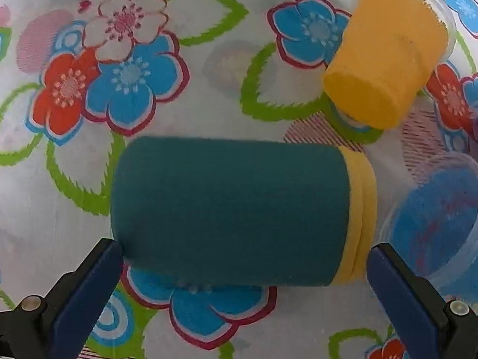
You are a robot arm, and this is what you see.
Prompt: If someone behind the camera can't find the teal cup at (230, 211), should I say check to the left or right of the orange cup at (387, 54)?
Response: left

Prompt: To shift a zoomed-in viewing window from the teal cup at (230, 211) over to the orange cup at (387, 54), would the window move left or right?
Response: right

